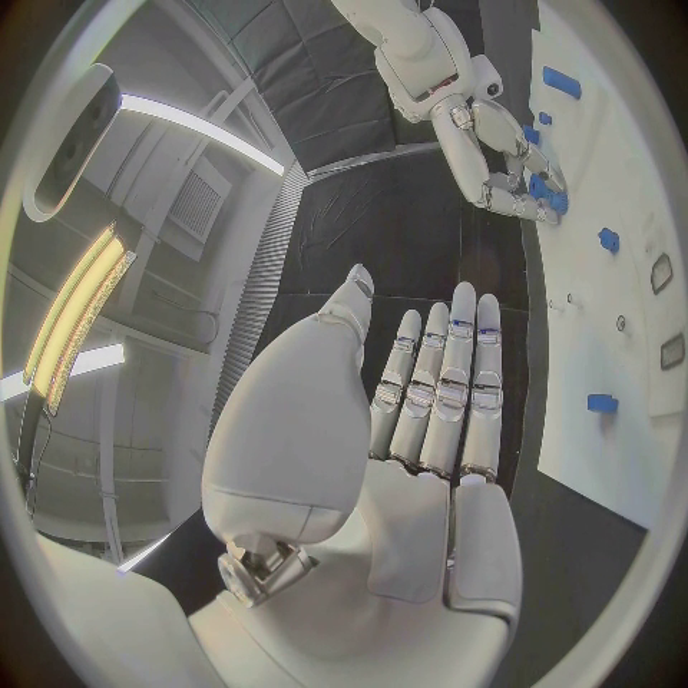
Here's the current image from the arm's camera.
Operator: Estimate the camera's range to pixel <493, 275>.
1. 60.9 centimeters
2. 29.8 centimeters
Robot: 1. 60.9 centimeters
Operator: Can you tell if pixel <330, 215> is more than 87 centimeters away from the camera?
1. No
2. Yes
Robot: 2. Yes
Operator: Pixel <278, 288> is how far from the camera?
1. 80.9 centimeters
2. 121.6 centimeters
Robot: 2. 121.6 centimeters
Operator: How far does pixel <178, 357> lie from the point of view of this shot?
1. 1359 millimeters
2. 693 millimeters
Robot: 1. 1359 millimeters
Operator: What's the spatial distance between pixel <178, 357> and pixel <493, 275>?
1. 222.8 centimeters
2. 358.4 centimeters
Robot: 1. 222.8 centimeters
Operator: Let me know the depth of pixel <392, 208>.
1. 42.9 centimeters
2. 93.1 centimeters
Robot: 2. 93.1 centimeters
